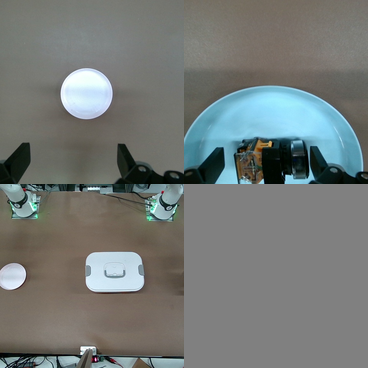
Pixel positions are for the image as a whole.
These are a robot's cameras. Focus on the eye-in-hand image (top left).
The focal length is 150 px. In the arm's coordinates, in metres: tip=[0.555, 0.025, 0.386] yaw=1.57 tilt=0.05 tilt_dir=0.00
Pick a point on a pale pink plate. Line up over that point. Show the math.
Pale pink plate: pixel (86, 93)
Spot straight below the gripper: (80, 92)
Error right in the image ≈ 0.022 m
Error up in the image ≈ -0.005 m
Image right, in the arm's axes = (cos(yaw), sin(yaw)) = (cos(1.57), sin(1.57)) = (0.001, 1.000)
Image up, in the arm's axes = (-sin(yaw), cos(yaw)) = (-1.000, 0.001)
Move = error right * image right + error up * image up = 0.022 * (0.001, 1.000) + (-0.005) * (-1.000, 0.001) = (0.005, 0.022) m
Target = tip + move = (0.555, 0.025) + (0.005, 0.022) = (0.560, 0.047) m
Distance to move = sqrt(0.005^2 + 0.022^2) = 0.023 m
Lined up before moving (within 0.02 m)? 0.023 >= 0.02, so no
